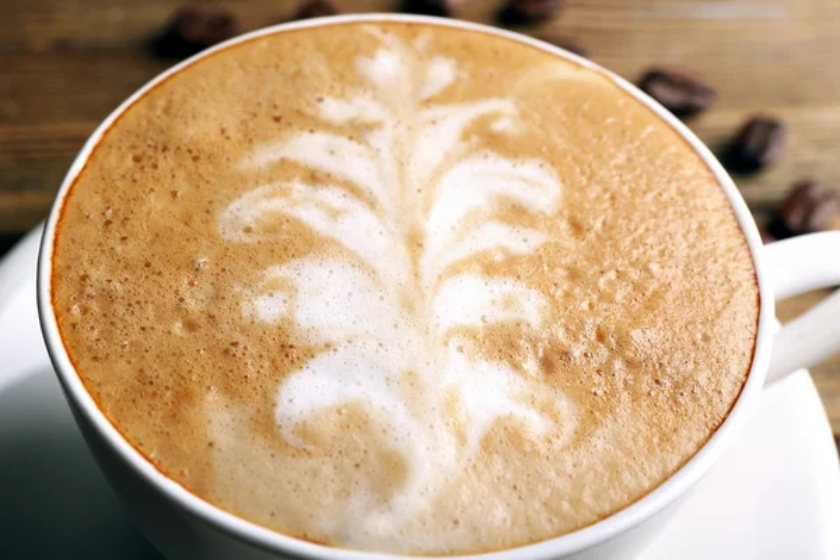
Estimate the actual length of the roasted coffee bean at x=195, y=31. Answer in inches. 0.5
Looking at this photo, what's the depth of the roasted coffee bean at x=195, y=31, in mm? 229
